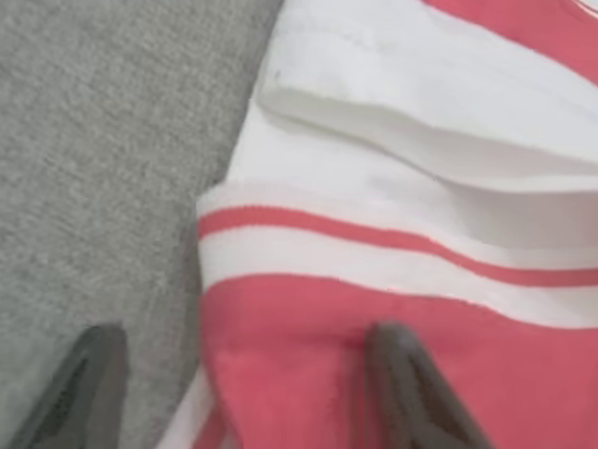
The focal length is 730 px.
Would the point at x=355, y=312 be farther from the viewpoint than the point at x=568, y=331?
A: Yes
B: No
B
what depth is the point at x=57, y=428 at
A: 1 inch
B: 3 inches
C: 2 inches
B
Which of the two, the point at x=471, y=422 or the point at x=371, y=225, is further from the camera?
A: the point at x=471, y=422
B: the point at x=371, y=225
B
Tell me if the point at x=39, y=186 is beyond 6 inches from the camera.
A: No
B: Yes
A
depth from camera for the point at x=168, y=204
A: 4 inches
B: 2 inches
A
